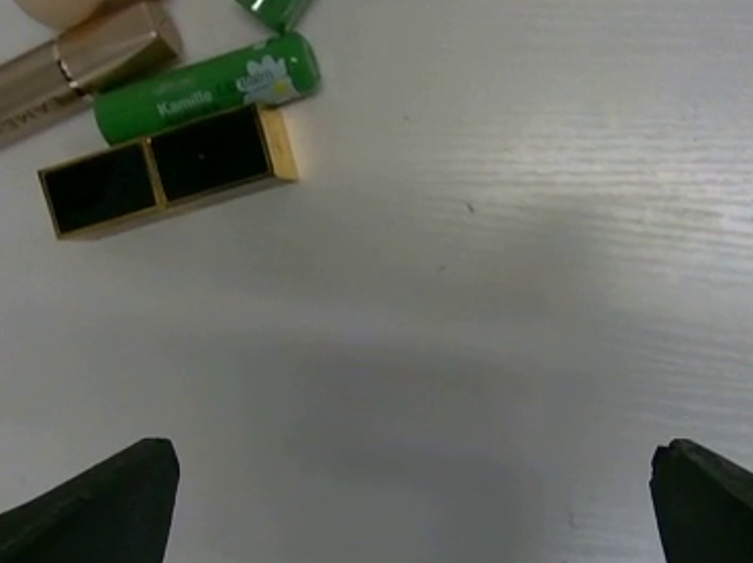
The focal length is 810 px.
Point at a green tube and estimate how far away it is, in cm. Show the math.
Position in the image: (274, 74)
Edges: (100, 128), (316, 58)
Apparent size = √((316 − 100)² + (128 − 58)²) = 227 px
Real size ≈ 6.9 cm
Distance = focal length × real size ÷ apparent size = 810 × 6.9 ÷ 227 = 24.6 cm
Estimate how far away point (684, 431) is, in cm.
24.6
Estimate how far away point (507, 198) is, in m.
0.244
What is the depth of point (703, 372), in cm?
24.3
